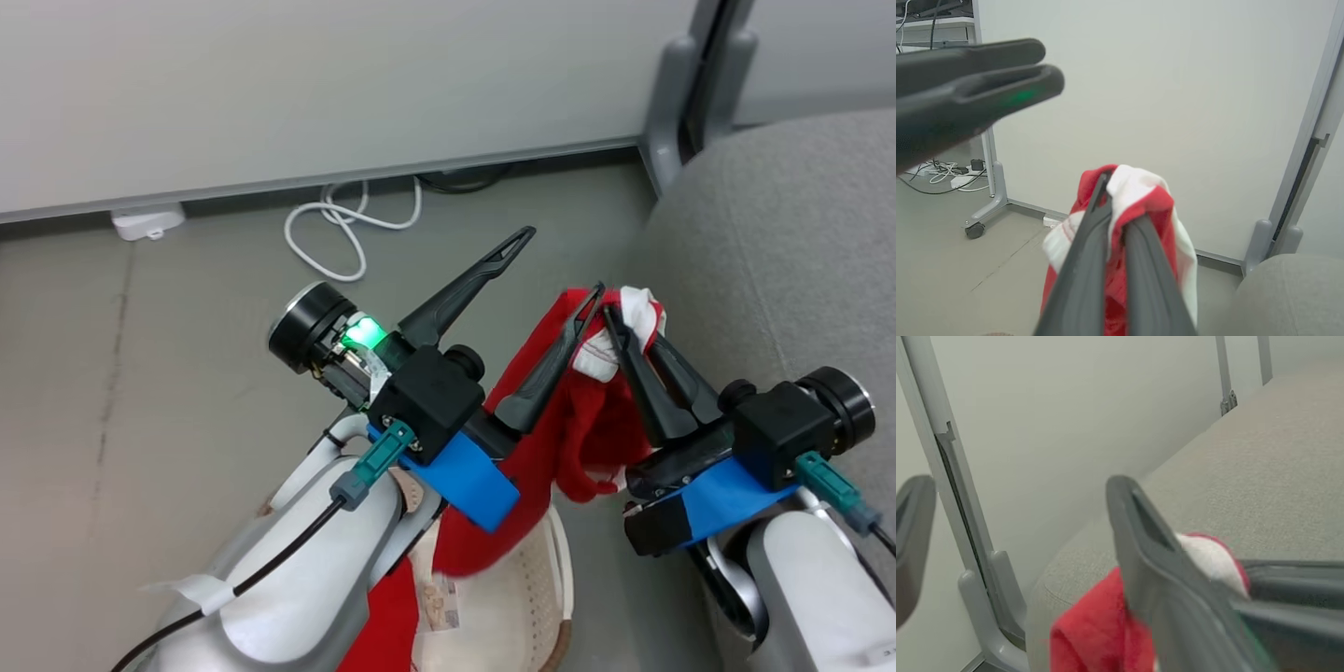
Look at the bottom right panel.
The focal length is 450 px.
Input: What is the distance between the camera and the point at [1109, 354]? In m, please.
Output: 1.032 m.
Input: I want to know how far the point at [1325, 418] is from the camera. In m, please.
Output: 0.743 m.
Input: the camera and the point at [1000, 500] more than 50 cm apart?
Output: Yep.
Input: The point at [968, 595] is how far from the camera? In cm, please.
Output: 78.5 cm.
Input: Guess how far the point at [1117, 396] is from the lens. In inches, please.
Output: 42.4 in.
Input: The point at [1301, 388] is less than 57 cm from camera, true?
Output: Nope.
